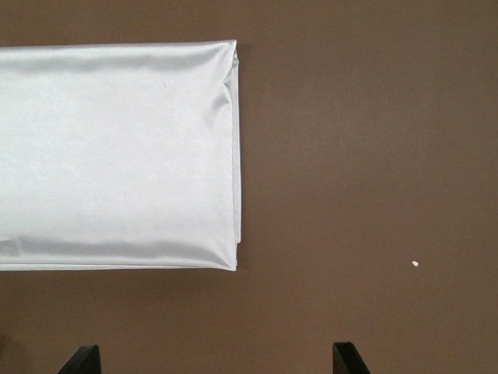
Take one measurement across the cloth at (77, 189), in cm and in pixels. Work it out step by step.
Actual span ~ 34.5 cm
Edges: (76, 46), (78, 268)
Apparent span = sqrt((78 - 76)**2 + (268 - 46)**2) = 222 px
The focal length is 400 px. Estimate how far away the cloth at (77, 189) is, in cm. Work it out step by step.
Distance = focal length * actual span / apparent span = 400 * 34.5 / 222 = 62.2 cm
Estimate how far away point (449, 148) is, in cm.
60.5
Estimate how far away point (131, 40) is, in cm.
60.3
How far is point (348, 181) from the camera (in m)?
0.614
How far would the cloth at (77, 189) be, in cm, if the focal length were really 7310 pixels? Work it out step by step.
Distance = focal length * actual span / apparent span = 7310 * 34.5 / 222 = 1136.0 cm
